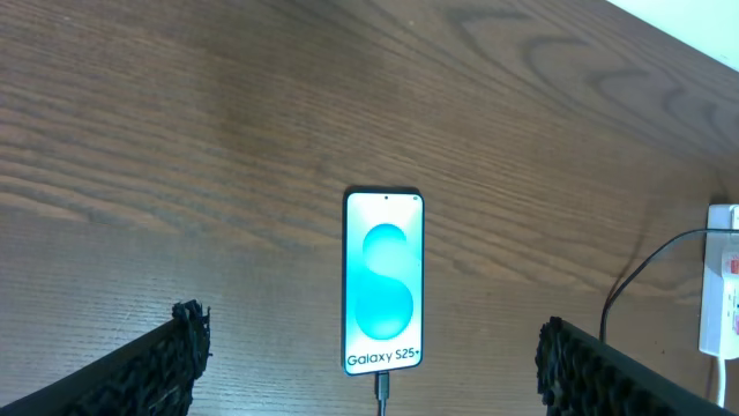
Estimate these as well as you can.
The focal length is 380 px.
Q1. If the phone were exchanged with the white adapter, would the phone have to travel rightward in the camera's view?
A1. Yes

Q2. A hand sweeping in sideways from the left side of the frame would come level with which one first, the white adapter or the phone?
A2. The phone

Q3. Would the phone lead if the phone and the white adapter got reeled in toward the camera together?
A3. Yes

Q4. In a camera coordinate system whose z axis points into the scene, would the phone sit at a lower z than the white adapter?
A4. Yes

